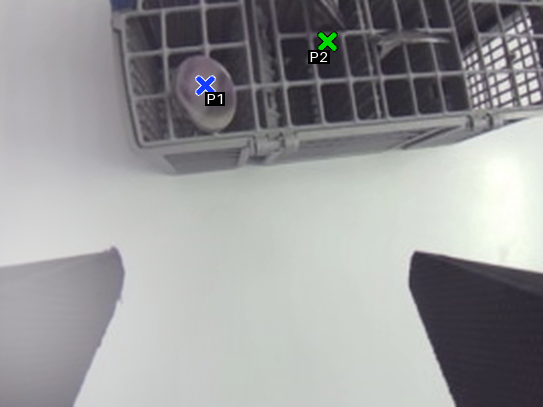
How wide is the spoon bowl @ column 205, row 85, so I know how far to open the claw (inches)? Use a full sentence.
The physical width of the spoon bowl @ column 205, row 85 comes out to 1.1 inches.
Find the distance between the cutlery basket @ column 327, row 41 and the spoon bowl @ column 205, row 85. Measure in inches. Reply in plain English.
Straight-line distance, the cutlery basket @ column 327, row 41 to the spoon bowl @ column 205, row 85: 2.6 inches.
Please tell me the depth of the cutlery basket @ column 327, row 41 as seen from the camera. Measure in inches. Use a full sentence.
The cutlery basket @ column 327, row 41 appears at a camera distance of 7.8 inches.
